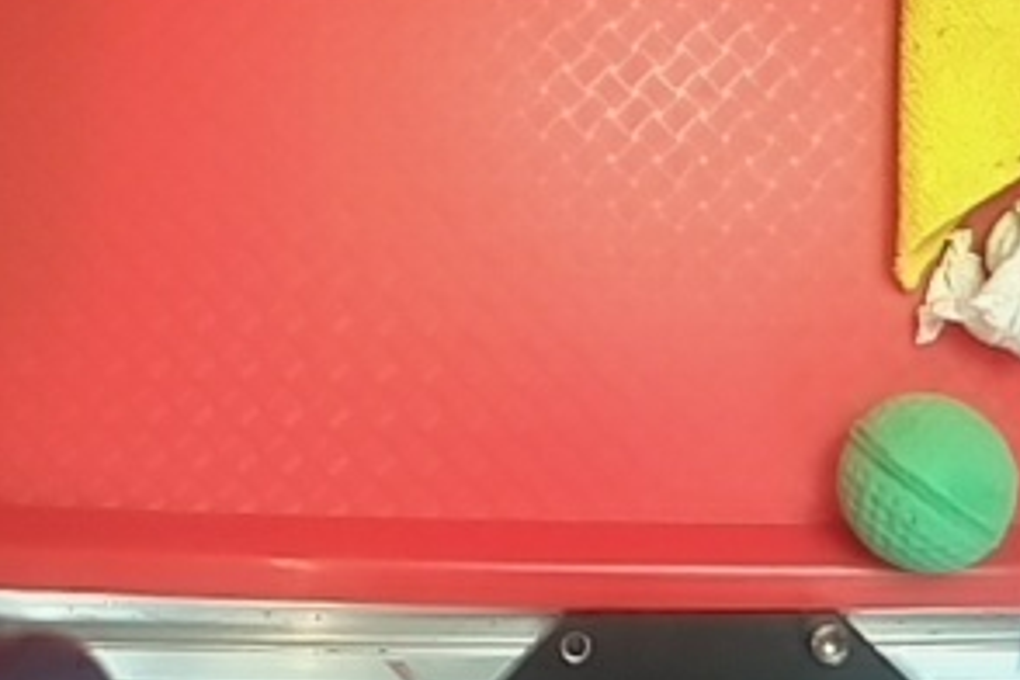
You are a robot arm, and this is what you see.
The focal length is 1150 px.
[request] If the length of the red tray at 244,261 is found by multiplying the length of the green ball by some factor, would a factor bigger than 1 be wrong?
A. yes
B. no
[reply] B
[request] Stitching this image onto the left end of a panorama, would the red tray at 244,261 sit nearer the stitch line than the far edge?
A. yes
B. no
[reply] B
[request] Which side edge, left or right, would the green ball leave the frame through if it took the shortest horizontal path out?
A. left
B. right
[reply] B
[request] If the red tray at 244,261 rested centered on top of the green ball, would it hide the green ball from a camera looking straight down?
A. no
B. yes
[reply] B
